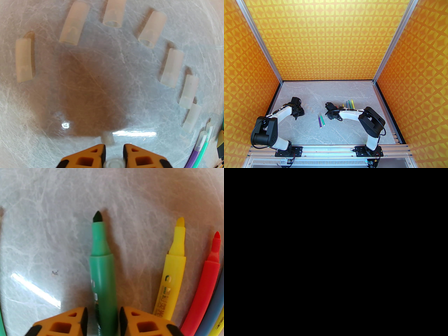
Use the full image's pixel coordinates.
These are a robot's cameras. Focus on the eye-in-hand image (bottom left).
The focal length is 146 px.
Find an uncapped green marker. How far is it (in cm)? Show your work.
Pixel: (102, 269)
Opposite edges: (90, 275), (115, 274)
Apparent span = √((115 - 90)² + (275 - 274)²) = 25 px
Real span ≈ 1.5 cm
Depth = focal length × real span / apparent span = 146 × 1.5 / 25 = 8.8 cm
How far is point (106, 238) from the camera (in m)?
0.096
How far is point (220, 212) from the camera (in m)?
0.099
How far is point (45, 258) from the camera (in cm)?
9.5
